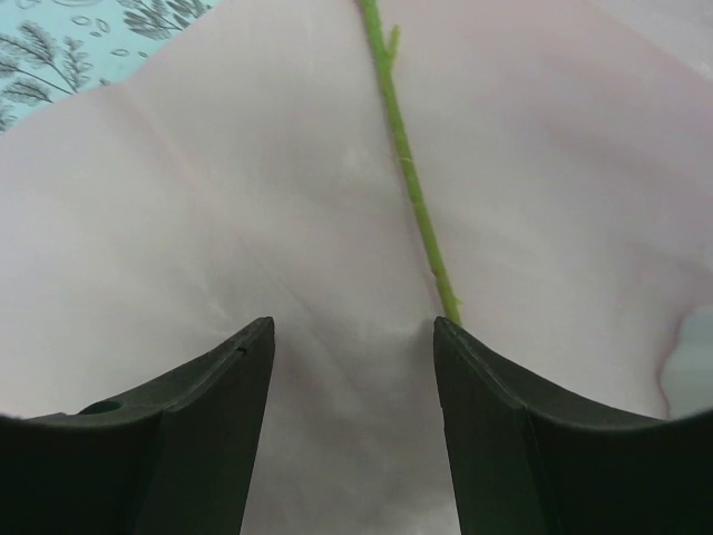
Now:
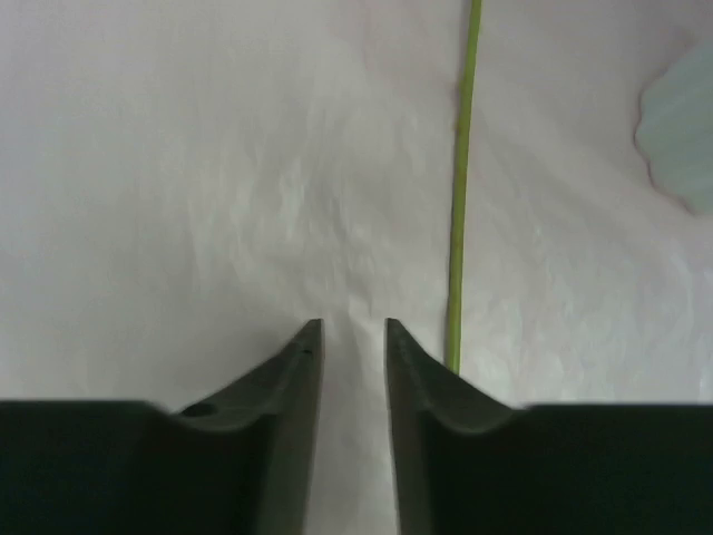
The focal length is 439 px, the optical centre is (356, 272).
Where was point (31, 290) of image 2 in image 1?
out of view
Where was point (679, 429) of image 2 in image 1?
on the gripper
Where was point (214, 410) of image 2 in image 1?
on the gripper
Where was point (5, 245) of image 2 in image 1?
out of view
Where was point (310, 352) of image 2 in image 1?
on the gripper
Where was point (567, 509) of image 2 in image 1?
on the gripper
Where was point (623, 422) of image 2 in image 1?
on the gripper
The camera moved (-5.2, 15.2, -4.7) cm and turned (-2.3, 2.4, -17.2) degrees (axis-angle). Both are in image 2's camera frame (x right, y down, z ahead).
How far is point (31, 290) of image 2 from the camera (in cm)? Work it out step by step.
Same point in image 1: out of view, so can't triangulate
Depth: about 16.2 cm
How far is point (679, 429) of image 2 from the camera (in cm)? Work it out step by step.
Same point in image 1: it moves with the camera, so can't triangulate
Depth: about 3.2 cm
